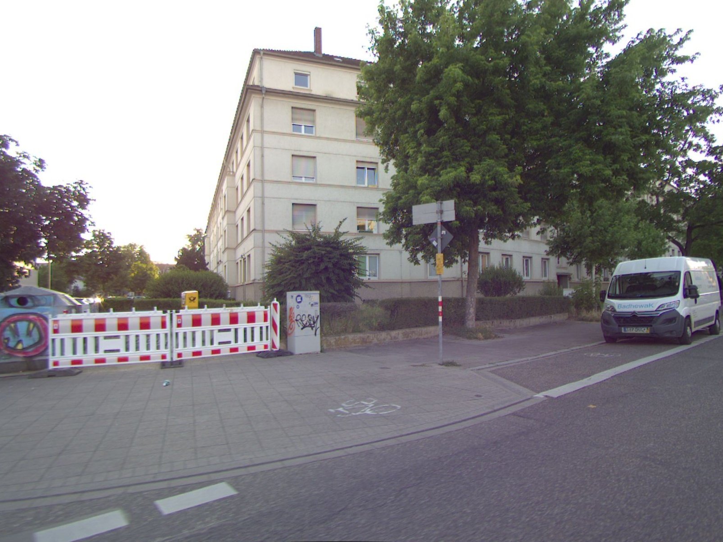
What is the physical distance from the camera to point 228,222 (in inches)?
1458

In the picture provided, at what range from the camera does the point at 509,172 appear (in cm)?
1128

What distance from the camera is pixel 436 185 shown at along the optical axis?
450 inches

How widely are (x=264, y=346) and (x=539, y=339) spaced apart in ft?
26.9

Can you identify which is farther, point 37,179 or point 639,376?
point 37,179

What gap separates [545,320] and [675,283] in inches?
283

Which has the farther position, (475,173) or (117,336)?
(117,336)

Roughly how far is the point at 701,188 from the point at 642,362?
2788cm

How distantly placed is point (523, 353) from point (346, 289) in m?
8.41

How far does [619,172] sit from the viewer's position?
12.0 metres

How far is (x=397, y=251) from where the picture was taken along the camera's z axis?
30.8 m

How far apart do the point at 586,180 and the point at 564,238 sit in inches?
485

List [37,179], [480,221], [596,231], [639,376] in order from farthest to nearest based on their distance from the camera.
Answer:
1. [596,231]
2. [37,179]
3. [480,221]
4. [639,376]

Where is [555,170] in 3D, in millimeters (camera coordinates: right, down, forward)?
(5022, -2505, 11834)

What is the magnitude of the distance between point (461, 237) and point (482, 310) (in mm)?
4017

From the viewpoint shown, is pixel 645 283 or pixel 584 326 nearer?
pixel 645 283

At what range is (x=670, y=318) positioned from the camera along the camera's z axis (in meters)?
12.2

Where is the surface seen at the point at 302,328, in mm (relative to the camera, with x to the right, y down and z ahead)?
(-1413, 1317, 10484)

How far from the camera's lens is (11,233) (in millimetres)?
17139

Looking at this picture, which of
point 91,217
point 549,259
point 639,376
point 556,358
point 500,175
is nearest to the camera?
point 639,376

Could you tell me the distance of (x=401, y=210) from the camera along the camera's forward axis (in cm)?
1458

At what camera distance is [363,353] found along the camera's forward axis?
10.4 metres

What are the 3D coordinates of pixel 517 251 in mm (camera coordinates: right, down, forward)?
(11725, -1386, 34046)
